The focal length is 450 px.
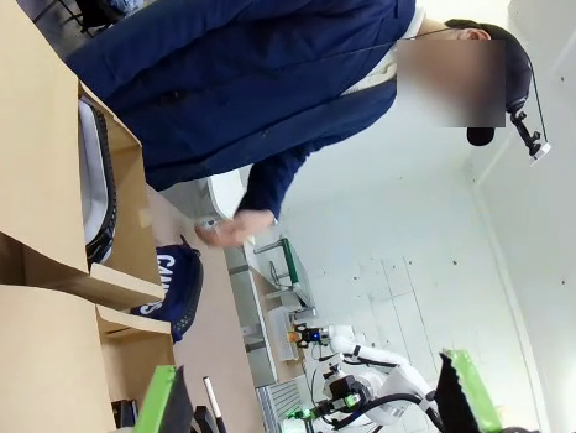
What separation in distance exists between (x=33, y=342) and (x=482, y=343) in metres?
3.340

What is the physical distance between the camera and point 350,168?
11.614 feet

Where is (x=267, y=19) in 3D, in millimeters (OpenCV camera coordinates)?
(-32, -308, 655)

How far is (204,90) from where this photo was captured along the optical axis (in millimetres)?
729

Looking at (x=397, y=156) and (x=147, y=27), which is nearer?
(x=147, y=27)

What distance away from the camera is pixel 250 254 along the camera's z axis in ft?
7.511

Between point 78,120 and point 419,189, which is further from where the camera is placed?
point 419,189

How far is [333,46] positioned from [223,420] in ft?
2.435

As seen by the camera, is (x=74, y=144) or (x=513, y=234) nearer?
(x=74, y=144)

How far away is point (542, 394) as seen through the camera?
2814 millimetres

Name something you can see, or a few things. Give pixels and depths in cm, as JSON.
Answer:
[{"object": "boxes", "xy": [26, 135], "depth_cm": 33.7}, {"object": "pencil case", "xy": [178, 290], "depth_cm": 69.1}]

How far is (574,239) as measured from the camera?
2.312 m

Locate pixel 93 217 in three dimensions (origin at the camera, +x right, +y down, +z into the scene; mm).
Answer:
(-203, -2, 440)

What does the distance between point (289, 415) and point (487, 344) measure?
5.663ft

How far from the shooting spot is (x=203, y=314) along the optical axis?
958mm

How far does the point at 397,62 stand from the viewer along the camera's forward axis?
0.746m

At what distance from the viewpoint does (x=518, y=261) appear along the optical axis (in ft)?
10.033

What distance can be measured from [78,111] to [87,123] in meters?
0.018
